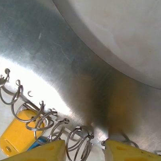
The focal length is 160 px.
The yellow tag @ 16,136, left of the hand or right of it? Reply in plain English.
Measured against the claw, the yellow tag @ 16,136 lies left.
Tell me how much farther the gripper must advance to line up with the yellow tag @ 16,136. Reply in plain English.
Ignoring sideways offset, the yellow tag @ 16,136 is ahead of the fingertips along the gripper's axis by 1.9 centimeters.
